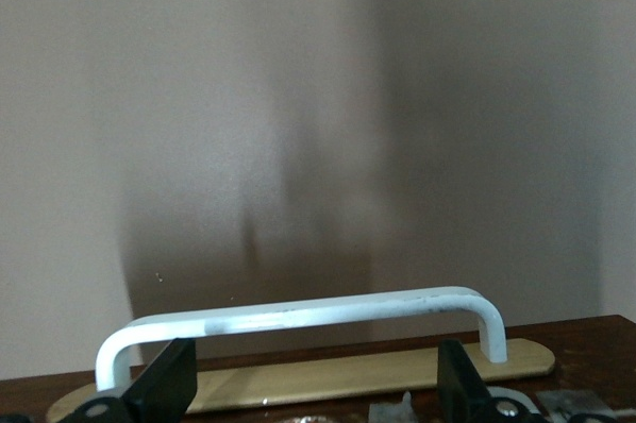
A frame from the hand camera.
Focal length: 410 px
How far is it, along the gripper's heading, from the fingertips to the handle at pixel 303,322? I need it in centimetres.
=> 0.7 cm
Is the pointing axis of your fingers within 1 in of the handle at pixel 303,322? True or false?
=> True
